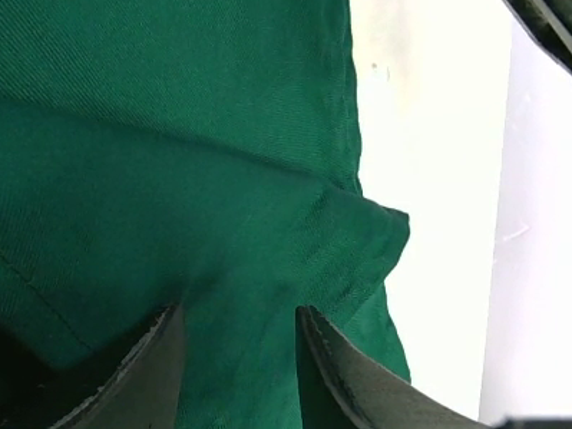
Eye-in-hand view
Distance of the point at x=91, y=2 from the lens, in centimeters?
That's 11.3 cm.

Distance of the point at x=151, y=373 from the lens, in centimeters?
That's 10.8 cm.

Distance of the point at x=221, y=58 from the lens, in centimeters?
That's 14.9 cm.

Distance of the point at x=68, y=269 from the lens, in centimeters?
That's 11.2 cm.

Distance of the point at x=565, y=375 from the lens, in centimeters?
That's 64.5 cm.

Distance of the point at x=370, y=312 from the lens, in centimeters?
That's 24.6 cm.

